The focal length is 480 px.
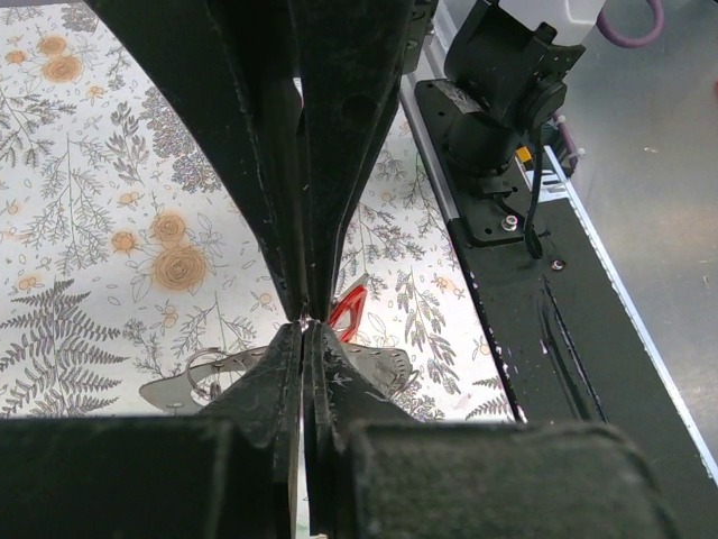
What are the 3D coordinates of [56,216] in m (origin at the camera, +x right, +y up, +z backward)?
(-0.264, 0.047, -0.398)

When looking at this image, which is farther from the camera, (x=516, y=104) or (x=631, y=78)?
(x=631, y=78)

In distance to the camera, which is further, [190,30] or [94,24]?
[94,24]

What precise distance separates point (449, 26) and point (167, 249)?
0.418 m

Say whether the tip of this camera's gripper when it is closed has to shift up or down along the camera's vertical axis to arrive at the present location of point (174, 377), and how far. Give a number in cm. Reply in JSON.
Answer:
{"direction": "down", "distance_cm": 6.0}

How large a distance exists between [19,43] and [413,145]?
43.8cm

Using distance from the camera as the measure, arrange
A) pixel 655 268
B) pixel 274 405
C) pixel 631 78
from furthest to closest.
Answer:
pixel 631 78 → pixel 655 268 → pixel 274 405

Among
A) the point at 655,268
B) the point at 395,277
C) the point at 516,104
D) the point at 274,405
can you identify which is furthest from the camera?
the point at 655,268

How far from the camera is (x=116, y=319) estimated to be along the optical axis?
36.1 centimetres

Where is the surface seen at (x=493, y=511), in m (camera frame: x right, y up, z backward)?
(0.008, -0.015, -0.030)

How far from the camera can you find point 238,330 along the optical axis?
370 mm

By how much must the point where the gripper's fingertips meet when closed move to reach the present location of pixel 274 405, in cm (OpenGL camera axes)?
(0.1, -0.3, 6.7)

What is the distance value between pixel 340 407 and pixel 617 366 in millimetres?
375

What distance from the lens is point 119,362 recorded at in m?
0.346

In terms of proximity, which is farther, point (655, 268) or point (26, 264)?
point (655, 268)

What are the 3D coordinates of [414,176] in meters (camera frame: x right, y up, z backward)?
(0.051, 0.087, -0.464)

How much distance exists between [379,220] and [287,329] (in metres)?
0.309

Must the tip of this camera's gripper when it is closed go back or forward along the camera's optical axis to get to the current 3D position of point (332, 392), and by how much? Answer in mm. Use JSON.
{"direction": "back", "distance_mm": 59}

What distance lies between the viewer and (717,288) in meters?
0.441

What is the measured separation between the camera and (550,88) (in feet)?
1.143

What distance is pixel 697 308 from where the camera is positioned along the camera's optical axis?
429 millimetres

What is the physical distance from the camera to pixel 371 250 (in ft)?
1.375

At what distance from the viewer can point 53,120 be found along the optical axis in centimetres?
44.5

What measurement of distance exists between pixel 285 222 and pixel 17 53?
545mm

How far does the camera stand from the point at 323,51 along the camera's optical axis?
0.085 meters

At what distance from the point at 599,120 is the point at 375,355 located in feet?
1.184

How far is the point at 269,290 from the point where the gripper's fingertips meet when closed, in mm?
248
